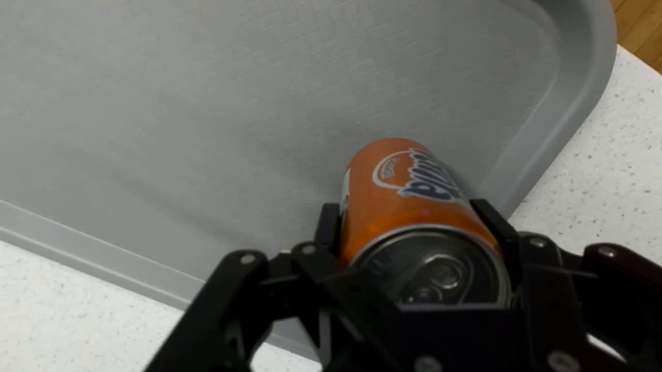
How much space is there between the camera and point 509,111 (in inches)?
8.84

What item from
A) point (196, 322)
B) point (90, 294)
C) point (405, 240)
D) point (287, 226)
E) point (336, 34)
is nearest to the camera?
point (196, 322)

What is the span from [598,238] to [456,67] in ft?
0.511

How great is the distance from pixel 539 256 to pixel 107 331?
1.143ft

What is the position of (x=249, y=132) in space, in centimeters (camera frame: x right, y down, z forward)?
(-5.4, -3.2, 24.0)

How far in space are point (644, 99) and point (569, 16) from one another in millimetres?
72

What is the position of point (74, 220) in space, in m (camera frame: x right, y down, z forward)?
(-0.191, 0.029, 0.277)

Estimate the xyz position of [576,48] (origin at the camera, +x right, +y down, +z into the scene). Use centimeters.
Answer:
(13.0, -7.2, 20.2)

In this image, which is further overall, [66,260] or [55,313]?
[55,313]

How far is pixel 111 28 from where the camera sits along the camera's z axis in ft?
0.721

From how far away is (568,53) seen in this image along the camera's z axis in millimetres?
207

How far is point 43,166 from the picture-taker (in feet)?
0.853

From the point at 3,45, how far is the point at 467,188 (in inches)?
11.78

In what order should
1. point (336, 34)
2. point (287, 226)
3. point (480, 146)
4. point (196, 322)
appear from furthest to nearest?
point (287, 226) → point (480, 146) → point (336, 34) → point (196, 322)

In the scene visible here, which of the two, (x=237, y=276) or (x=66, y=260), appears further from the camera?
(x=66, y=260)

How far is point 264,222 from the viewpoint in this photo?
0.267 metres

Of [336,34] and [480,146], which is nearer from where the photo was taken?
[336,34]

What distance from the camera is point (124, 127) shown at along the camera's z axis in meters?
0.244

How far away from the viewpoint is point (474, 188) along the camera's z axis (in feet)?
0.806

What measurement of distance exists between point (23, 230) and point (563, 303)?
333 mm

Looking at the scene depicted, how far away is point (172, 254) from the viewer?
0.284 meters

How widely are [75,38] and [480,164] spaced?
0.257 m

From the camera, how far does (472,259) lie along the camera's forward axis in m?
0.130
